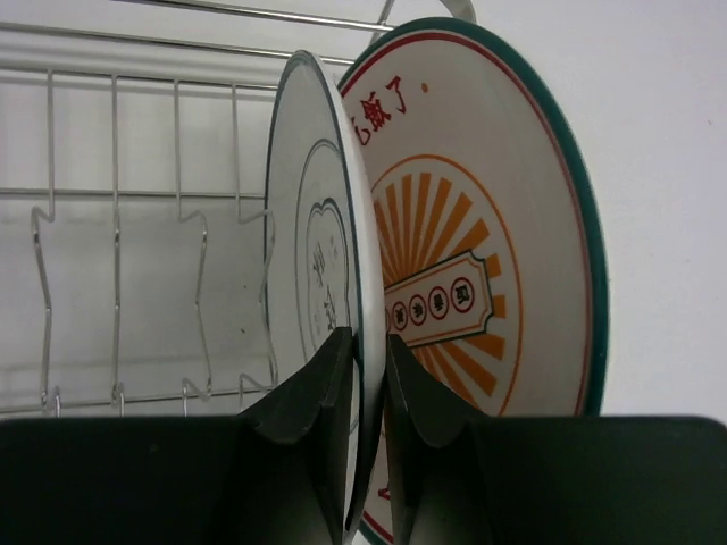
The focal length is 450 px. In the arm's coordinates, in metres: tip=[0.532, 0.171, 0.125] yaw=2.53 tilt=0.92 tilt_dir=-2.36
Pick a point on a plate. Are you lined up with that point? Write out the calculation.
Plate: pixel (493, 260)
Going straight down, the gripper lands at: (317, 321)
Error right in the image ≈ 0.035 m
Error up in the image ≈ 0.026 m
Image right, in the arm's axes = (cos(yaw), sin(yaw)) = (cos(2.53), sin(2.53)) = (-0.819, 0.574)
Image up, in the arm's axes = (-sin(yaw), cos(yaw)) = (-0.574, -0.819)
Move = error right · image right + error up · image up = 0.035 · (-0.819, 0.574) + 0.026 · (-0.574, -0.819) = (-0.044, -0.001) m
Target = tip + move = (0.532, 0.171) + (-0.044, -0.001) = (0.488, 0.170) m
Distance to move = √((-0.044)² + (-0.001)²) = 0.044 m
Lined up (within 0.02 m)? 0.044 ≥ 0.02, so no
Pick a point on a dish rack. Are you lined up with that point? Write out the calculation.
Dish rack: pixel (94, 263)
Going straight down, the gripper lands at: (317, 321)
Error right in the image ≈ -0.125 m
Error up in the image ≈ 0.034 m
Image right, in the arm's axes = (cos(yaw), sin(yaw)) = (cos(2.53), sin(2.53)) = (-0.819, 0.574)
Image up, in the arm's axes = (-sin(yaw), cos(yaw)) = (-0.574, -0.819)
Move = error right · image right + error up · image up = -0.125 · (-0.819, 0.574) + 0.034 · (-0.574, -0.819) = (0.083, -0.100) m
Target = tip + move = (0.532, 0.171) + (0.083, -0.100) = (0.615, 0.071) m
Distance to move = √(0.083² + (-0.100)²) = 0.130 m
Lined up (within 0.02 m)? 0.130 ≥ 0.02, so no
